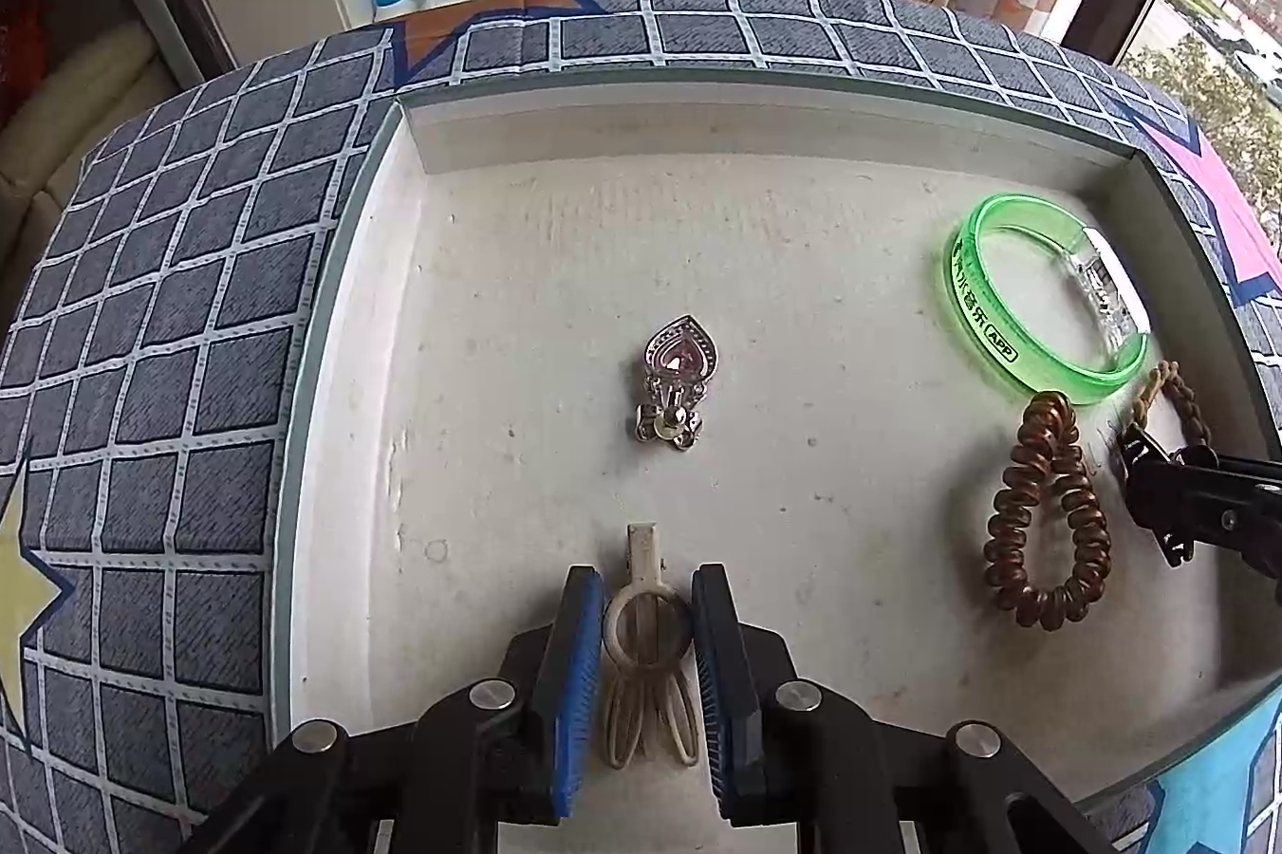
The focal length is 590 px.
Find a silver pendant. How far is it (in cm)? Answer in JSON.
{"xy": [681, 352], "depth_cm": 14.3}
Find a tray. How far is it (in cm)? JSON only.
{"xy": [529, 232], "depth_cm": 16.9}
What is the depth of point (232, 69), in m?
0.639
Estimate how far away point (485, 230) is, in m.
0.169
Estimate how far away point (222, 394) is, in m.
0.152
